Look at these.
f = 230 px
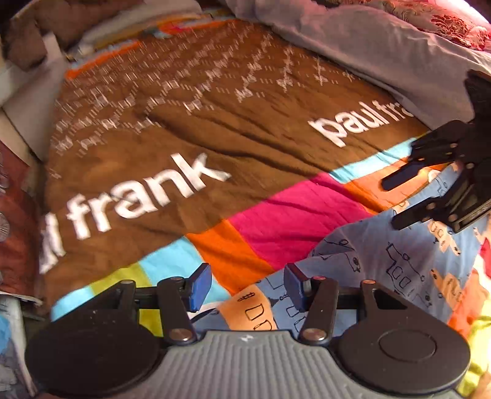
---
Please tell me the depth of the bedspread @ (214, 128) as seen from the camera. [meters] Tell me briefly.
Looks like 0.347 m.
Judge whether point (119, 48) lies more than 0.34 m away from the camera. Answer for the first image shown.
Yes.
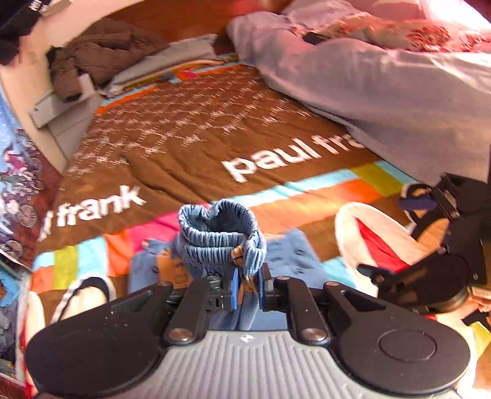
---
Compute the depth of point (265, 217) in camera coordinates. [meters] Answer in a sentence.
Its depth is about 0.341 m.
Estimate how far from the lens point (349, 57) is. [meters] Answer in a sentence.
Its depth is about 0.458 m.
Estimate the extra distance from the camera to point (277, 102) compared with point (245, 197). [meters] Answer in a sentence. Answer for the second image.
It's 0.241 m farther away.
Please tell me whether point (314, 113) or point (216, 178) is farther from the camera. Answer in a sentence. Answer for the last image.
Point (314, 113) is further away.
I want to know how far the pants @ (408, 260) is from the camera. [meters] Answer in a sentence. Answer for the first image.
The depth is 0.219 m.
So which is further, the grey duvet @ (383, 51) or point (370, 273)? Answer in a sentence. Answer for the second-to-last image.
The grey duvet @ (383, 51) is deeper.
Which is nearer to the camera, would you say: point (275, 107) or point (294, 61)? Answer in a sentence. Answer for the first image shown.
Point (275, 107) is the nearer one.
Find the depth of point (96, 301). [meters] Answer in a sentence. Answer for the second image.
It's 0.256 m away.
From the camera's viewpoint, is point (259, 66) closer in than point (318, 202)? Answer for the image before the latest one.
No.
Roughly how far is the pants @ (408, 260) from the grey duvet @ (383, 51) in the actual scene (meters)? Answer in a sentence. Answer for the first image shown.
They're about 0.525 m apart.
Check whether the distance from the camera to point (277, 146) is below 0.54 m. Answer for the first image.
Yes.
